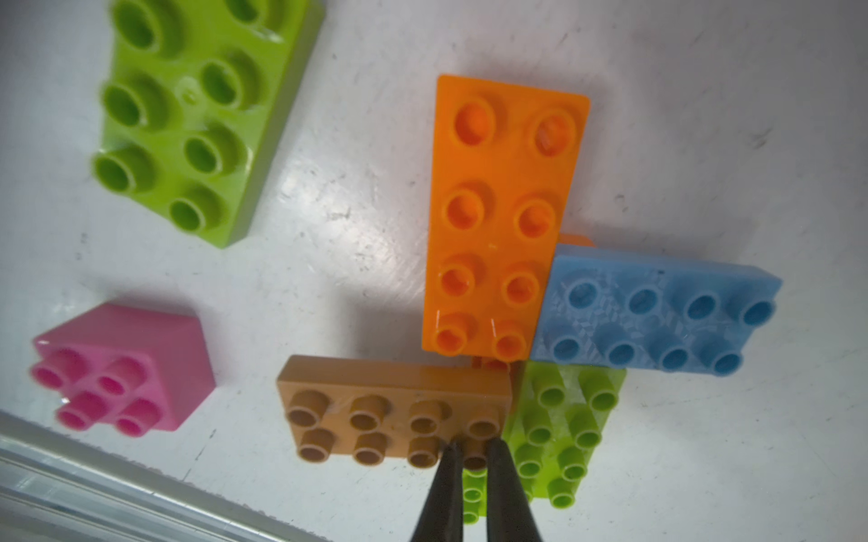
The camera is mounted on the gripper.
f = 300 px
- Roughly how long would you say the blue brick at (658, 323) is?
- 2.4 inches
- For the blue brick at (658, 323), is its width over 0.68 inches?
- yes
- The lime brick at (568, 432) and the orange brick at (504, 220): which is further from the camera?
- the lime brick
